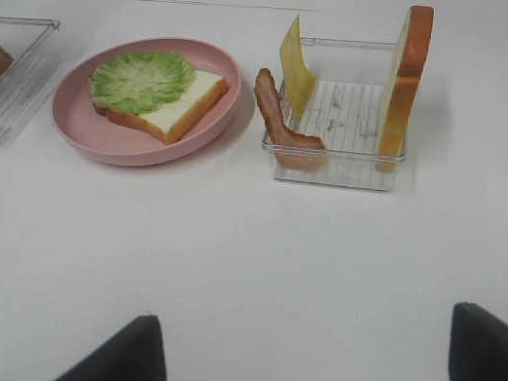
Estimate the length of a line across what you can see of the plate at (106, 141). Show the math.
Real size ≈ 19.8 cm
Opposite edges: (52, 116), (240, 87)
Size in pixels = √((240 - 52)² + (116 - 87)²) = 190 px
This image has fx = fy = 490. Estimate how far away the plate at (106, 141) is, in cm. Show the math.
Depth = focal length · real size / size in pixels = 490 · 19.8 / 190 = 51.1 cm
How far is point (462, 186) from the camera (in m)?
0.470
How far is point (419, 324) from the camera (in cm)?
37.9
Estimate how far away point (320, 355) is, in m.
0.365
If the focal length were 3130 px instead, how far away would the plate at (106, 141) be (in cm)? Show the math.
Depth = focal length · real size / size in pixels = 3130 · 19.8 / 190 = 326.2 cm
